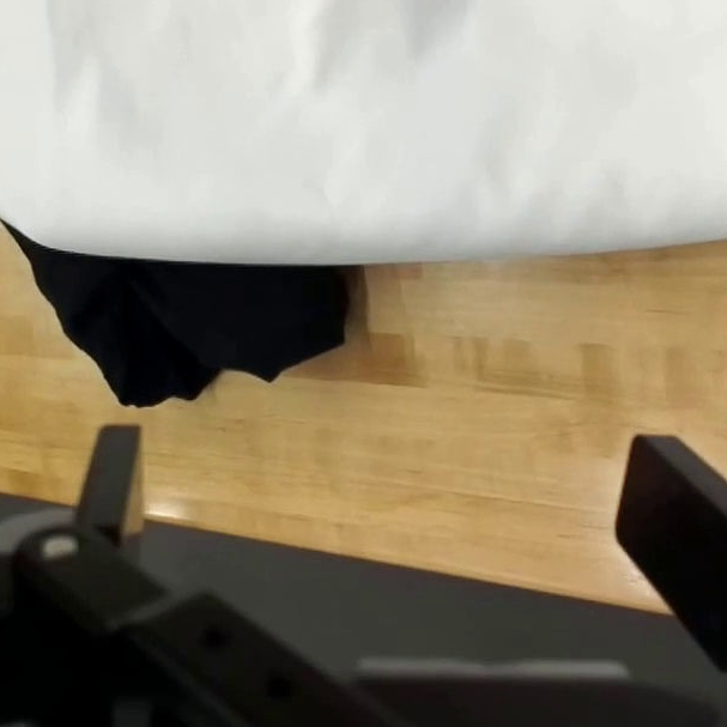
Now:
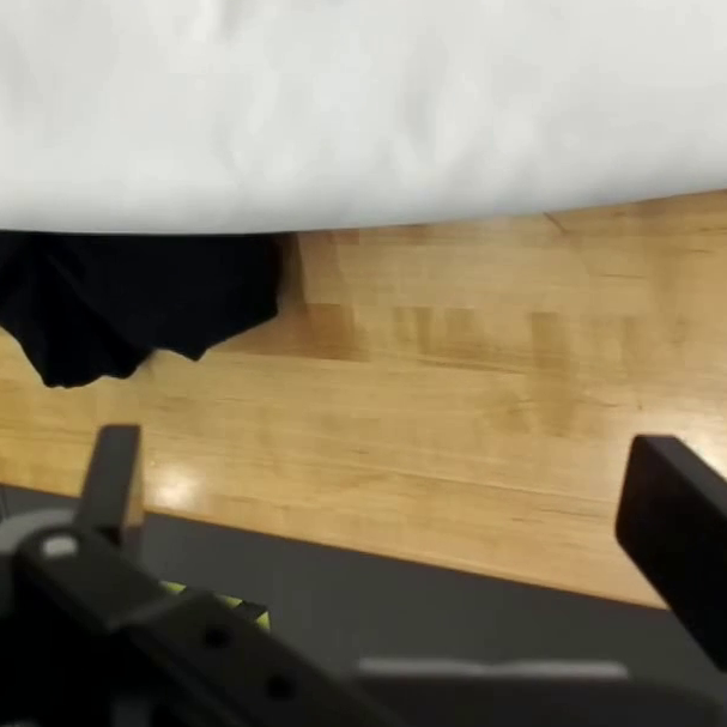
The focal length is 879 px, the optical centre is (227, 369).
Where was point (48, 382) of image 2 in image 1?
[122, 402]
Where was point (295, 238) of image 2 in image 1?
[362, 273]
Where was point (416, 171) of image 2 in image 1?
[492, 212]
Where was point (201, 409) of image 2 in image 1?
[261, 430]
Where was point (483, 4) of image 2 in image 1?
[554, 69]
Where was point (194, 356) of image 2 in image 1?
[268, 379]
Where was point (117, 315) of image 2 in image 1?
[196, 339]
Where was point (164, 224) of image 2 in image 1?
[255, 255]
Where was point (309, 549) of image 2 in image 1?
[359, 565]
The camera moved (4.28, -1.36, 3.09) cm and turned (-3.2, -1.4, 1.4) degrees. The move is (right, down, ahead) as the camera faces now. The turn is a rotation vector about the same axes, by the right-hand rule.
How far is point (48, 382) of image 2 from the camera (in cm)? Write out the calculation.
Same point in image 1: (122, 402)
Lens distortion: small
Corrected for the turn = (122, 402) rotated by (3.2, 1.4, -1.4) degrees = (144, 355)
Shift in x = 144 - 48 = 96 px
Pixels from centre = 144 - 227 = -83 px
Depth = (focal length × move right - pixels from centre × move ahead) / shift = (879 × 4.28 - (-83) × 3.09) / 96 = (3762.12 - (-256.47)) / 96 = 4018.59 / 96 = 41.9 cm
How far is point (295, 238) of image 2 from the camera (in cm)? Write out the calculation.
Same point in image 1: (362, 273)
Lens distortion: small
Corrected for the turn = (362, 273) rotated by (3.2, 1.4, -1.4) degrees = (382, 219)
Shift in x = 382 - 295 = 87 px
Pixels from centre = 382 - 227 = 155 px
Depth = (focal length × move right - pixels from centre × move ahead) / shift = (879 × 4.28 - 155 × 3.09) / 87 = (3762.12 - 478.95) / 87 = 3283.17 / 87 = 37.7 cm
